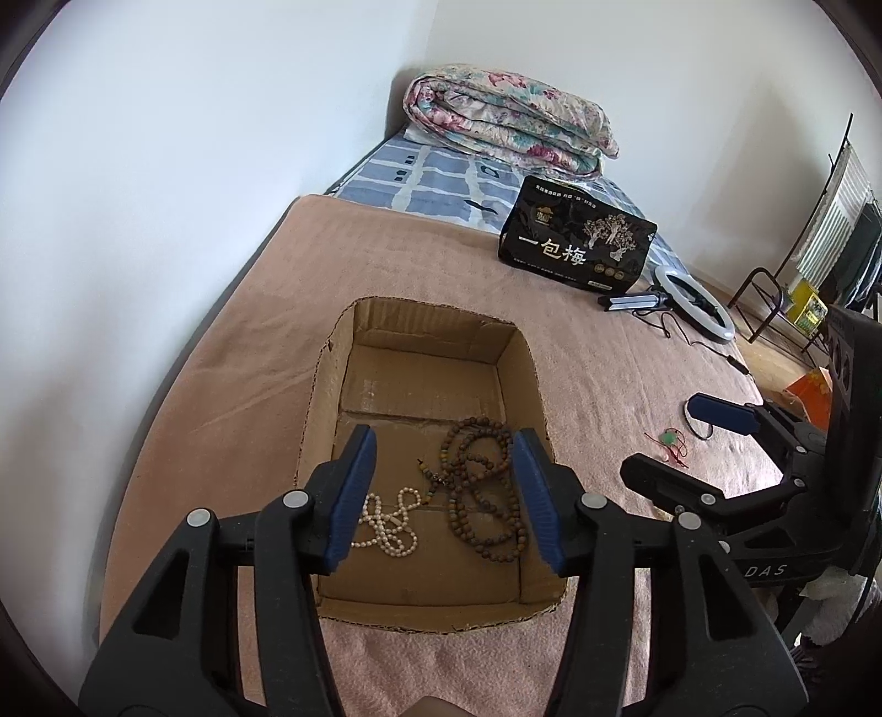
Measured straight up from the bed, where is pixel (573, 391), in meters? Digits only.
0.000
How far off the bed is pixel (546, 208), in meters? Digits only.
0.104
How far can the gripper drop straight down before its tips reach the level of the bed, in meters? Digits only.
0.149
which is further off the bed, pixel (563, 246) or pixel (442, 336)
pixel (563, 246)
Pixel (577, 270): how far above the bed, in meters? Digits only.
0.029
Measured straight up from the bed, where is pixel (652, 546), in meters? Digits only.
0.203
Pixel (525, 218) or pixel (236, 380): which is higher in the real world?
pixel (525, 218)
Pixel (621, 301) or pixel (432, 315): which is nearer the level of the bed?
pixel (621, 301)
